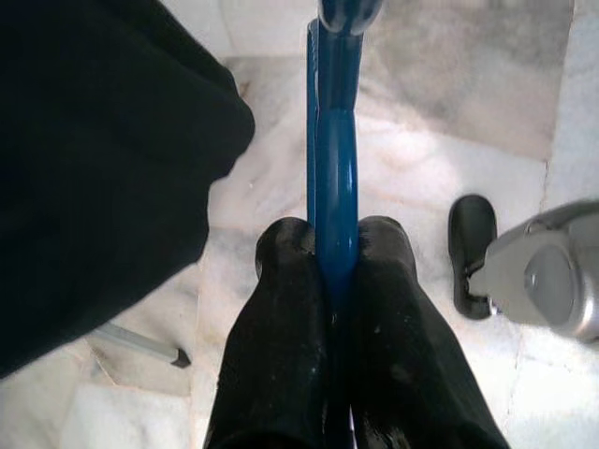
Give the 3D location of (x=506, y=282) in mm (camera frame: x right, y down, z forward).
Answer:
(179, 48, 322)

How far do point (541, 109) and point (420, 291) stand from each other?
0.619 m

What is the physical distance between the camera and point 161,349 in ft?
2.200

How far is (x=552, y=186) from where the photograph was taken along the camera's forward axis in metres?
0.554

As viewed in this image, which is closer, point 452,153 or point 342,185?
point 342,185

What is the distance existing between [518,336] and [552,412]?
4.77 inches

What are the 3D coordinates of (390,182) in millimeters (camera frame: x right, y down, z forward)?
(147, -73, 608)

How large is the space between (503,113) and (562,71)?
0.323 feet

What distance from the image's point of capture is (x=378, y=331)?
62 mm

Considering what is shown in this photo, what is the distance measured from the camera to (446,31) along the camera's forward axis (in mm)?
583

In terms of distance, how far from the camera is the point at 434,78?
1.929 feet

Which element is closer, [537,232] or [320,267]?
[320,267]

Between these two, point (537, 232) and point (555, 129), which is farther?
point (555, 129)

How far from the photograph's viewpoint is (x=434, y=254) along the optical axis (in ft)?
1.961

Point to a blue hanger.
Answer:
(334,179)

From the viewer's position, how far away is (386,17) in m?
0.603

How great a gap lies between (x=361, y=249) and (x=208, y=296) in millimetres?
646

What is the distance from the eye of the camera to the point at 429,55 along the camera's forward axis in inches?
23.20
